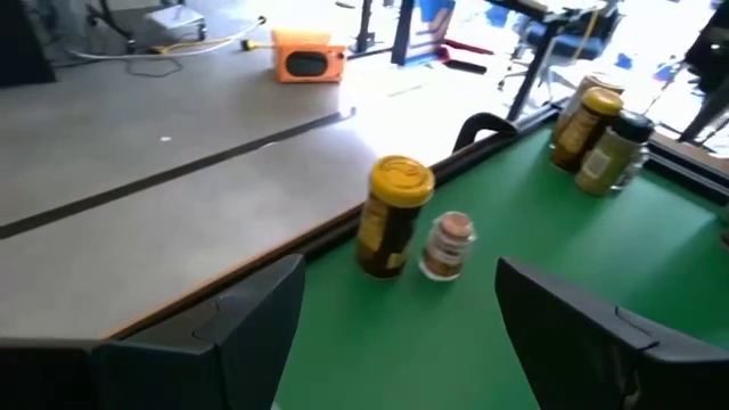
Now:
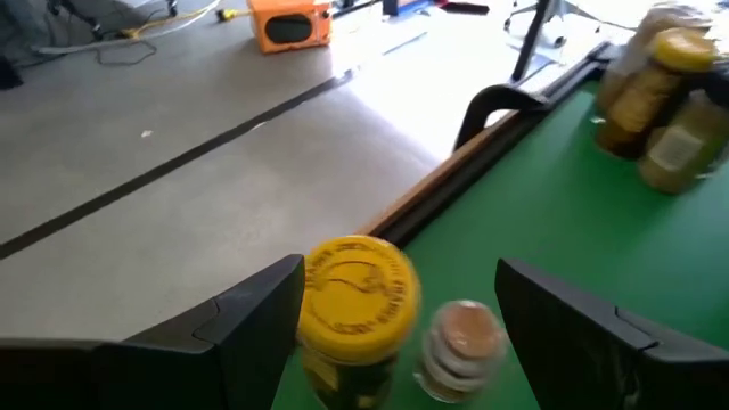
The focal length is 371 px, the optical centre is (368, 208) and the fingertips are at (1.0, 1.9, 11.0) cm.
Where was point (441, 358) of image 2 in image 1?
[438, 239]
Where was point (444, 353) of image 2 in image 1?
[441, 236]
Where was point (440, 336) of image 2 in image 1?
[439, 227]
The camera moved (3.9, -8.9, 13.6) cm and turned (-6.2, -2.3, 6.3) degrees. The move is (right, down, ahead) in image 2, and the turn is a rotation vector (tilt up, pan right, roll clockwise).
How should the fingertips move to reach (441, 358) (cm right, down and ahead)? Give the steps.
Same point in image 1: (438, 239)
Lens distortion: small
Without the rotation = (438, 239) rotated by (6.2, 2.3, -6.3) degrees = (454, 190)
Parallax in y = 190 - 358 = -168 px
Pixels from centre = 190 - 208 = -18 px
Depth = (focal length * move down - pixels from centre * move ahead) / parallax = (371 * (-8.9) - (-18) * 13.6) / (-168) = (-3301.9 - (-244.8)) / (-168) = -3057.1 / (-168) = 18.2 cm
Right of the camera = (x - centre x) * depth / focal length = (441 - 368) * 18.2 / 371 = 3.6 cm
Down from the camera = (y - centre y) * depth / focal length = (358 - 208) * 18.2 / 371 = 7.4 cm
From the fingertips = (right, down, depth) - fingertips = (3.6, 7.4, 18.2) - (1.0, 1.9, 11.0) = (2.6, 5.5, 7.2) cm
Between the fingers? no
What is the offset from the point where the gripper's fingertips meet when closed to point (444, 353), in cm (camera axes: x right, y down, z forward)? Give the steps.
Same point in image 1: (441, 236)
Lens distortion: small
Without the rotation = (441, 236) rotated by (6.2, 2.3, -6.3) degrees = (457, 187)
Parallax in y = 187 - 353 = -166 px
Pixels from centre = 187 - 208 = -21 px
Depth = (focal length * move down - pixels from centre * move ahead) / parallax = (371 * (-8.9) - (-21) * 13.6) / (-166) = (-3301.9 - (-285.6)) / (-166) = -3016.3 / (-166) = 18.2 cm
Right of the camera = (x - centre x) * depth / focal length = (444 - 368) * 18.2 / 371 = 3.7 cm
Down from the camera = (y - centre y) * depth / focal length = (353 - 208) * 18.2 / 371 = 7.1 cm
From the fingertips = (right, down, depth) - fingertips = (3.7, 7.1, 18.2) - (1.0, 1.9, 11.0) = (2.7, 5.2, 7.2) cm
Between the fingers? no
